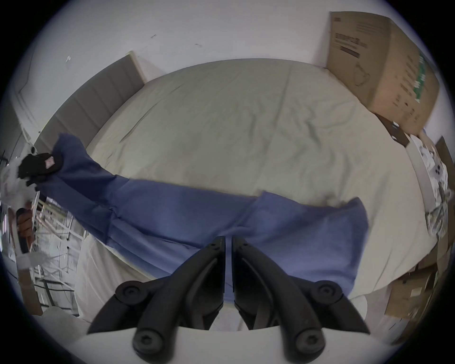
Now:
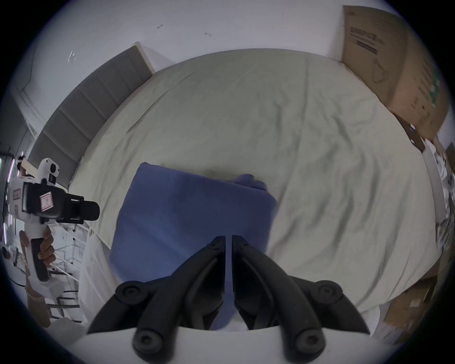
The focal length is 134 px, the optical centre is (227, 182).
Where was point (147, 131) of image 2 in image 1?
[138, 140]
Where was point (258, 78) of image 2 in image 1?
[239, 89]
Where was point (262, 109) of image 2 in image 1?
[238, 119]
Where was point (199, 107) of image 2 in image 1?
[184, 118]
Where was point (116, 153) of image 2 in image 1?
[111, 160]
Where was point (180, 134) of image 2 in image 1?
[166, 143]
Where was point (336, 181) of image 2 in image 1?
[302, 180]
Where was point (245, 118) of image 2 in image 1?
[222, 128]
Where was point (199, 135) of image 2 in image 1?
[182, 144]
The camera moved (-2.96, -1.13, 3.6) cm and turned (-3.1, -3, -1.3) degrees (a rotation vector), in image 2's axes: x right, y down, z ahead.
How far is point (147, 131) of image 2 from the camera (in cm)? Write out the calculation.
Same point in image 1: (138, 140)
Lens distortion: too large to triangulate
Depth by eye: about 31.9 cm
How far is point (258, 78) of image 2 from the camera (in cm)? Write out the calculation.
Same point in image 1: (239, 89)
Lens distortion: too large to triangulate
Depth by eye: about 33.4 cm
